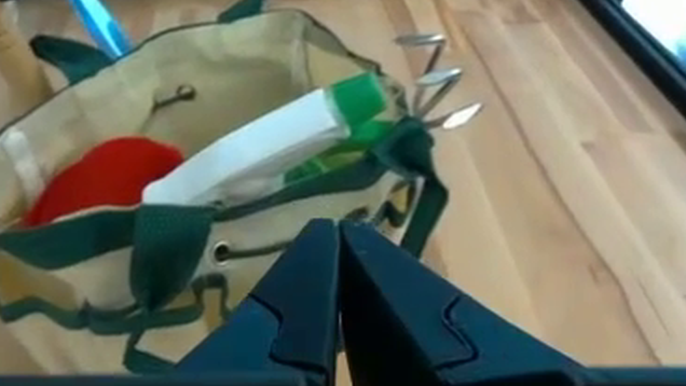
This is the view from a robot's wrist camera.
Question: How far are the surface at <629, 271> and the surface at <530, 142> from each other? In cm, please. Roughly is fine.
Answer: It comes to 13 cm.

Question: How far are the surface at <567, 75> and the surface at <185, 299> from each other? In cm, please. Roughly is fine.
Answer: It comes to 45 cm.

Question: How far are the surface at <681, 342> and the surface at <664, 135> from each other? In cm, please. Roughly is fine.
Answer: It comes to 20 cm.

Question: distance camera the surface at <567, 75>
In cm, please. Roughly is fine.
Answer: Approximately 54 cm.

